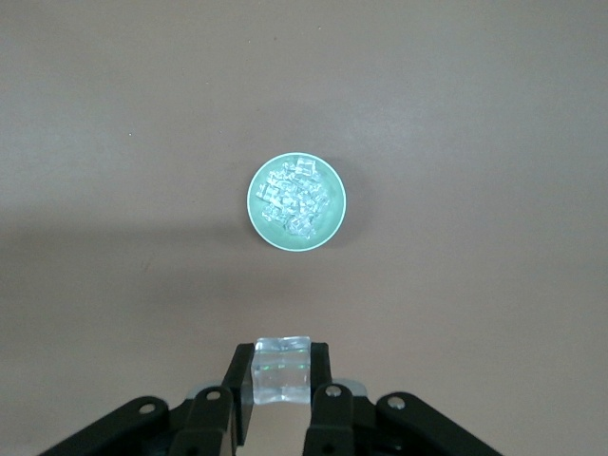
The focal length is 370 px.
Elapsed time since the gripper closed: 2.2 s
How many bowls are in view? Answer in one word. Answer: One
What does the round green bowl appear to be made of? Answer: Plastic
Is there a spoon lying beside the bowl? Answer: No, there isn't
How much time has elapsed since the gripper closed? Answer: 2.2 seconds
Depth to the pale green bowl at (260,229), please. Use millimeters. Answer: Roughly 520 millimeters
